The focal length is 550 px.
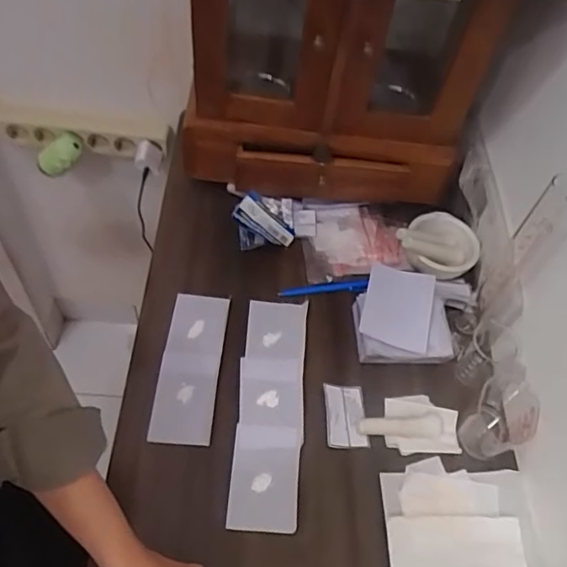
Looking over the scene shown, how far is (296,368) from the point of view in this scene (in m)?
0.664

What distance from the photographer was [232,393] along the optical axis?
64.5 cm

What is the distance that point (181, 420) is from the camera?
0.614 metres

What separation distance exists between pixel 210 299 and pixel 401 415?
278 mm

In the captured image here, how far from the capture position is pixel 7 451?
0.408 metres

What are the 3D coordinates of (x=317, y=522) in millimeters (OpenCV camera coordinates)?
(35, 247, 564)

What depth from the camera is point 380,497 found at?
1.913 ft

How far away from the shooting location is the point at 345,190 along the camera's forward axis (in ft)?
2.548

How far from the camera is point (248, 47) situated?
0.790 meters

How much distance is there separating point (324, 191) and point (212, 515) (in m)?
0.442

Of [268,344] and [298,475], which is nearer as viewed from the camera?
[298,475]

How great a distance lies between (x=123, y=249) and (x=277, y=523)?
80.4 cm

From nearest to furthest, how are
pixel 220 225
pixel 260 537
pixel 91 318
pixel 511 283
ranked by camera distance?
pixel 260 537, pixel 511 283, pixel 220 225, pixel 91 318

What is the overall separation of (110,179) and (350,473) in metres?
0.743

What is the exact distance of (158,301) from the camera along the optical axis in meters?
0.695

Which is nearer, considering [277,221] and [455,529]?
[455,529]

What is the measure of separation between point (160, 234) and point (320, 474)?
1.215 ft

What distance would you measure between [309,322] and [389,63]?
45.1cm

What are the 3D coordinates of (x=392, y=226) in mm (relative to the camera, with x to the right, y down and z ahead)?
(162, -85, 815)

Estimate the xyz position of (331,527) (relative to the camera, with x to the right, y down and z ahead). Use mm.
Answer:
(50, 250, 562)

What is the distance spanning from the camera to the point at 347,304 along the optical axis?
723mm

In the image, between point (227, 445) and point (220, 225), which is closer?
point (227, 445)

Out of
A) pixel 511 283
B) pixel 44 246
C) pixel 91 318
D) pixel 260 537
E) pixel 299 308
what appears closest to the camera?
pixel 260 537
